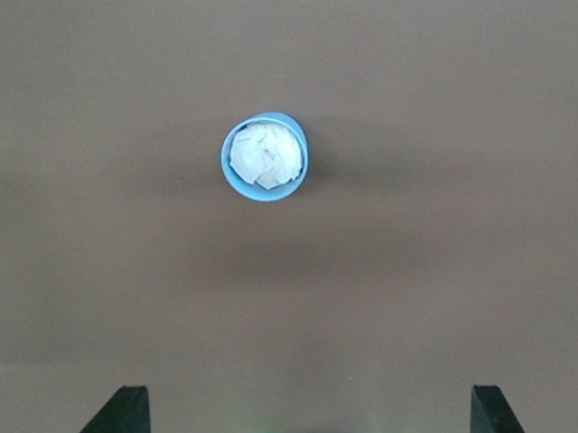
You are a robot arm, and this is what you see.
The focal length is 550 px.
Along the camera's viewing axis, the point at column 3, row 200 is 65cm out.
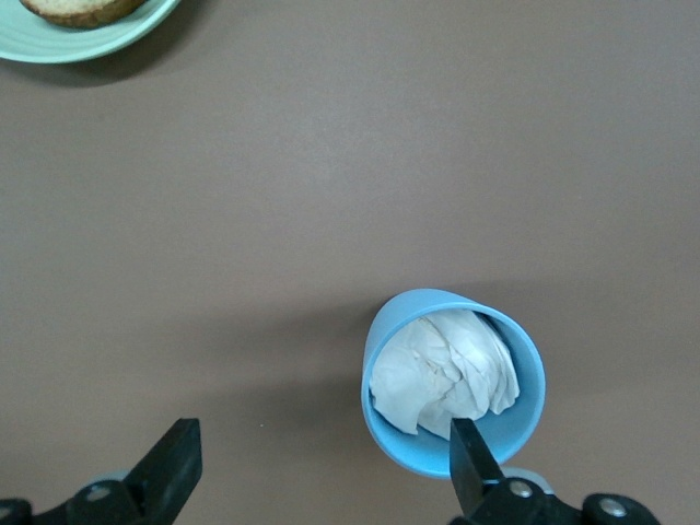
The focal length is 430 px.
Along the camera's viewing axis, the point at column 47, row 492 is 29cm out.
